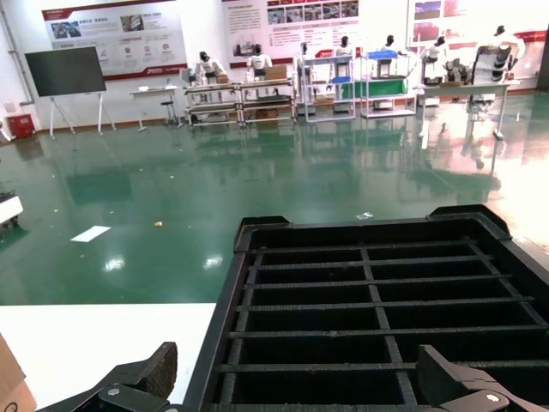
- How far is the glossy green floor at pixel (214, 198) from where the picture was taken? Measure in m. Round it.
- About 3.1 metres
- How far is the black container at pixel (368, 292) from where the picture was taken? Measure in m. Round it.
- About 0.4 metres
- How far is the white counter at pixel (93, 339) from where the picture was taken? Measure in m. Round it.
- About 0.5 metres
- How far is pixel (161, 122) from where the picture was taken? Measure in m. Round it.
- About 6.7 metres
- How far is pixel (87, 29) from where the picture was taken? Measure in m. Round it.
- About 6.0 metres
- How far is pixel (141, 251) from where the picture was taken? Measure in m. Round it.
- About 2.3 metres
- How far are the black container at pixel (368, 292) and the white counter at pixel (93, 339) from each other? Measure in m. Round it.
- About 0.4 metres
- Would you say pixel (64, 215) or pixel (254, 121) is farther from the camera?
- Pixel (254, 121)
